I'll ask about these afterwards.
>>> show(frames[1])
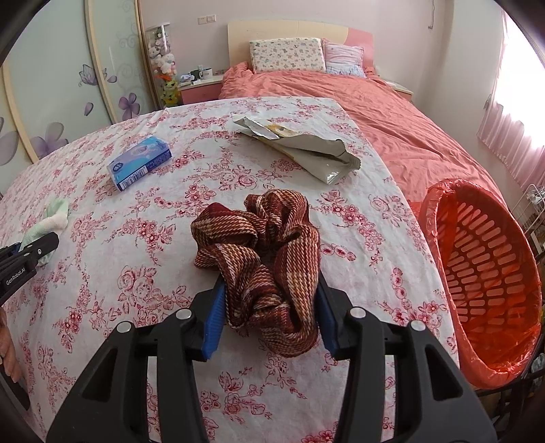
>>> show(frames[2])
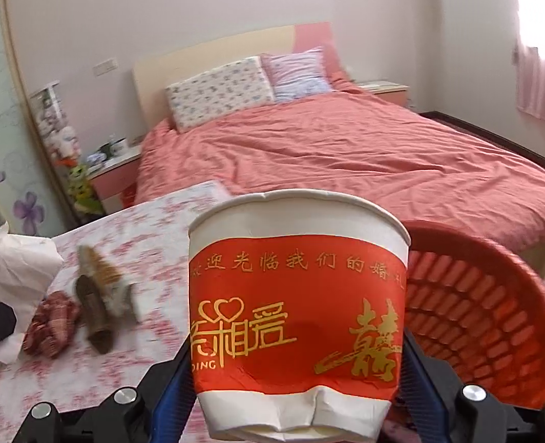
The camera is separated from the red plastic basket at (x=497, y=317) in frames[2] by 10 inches.
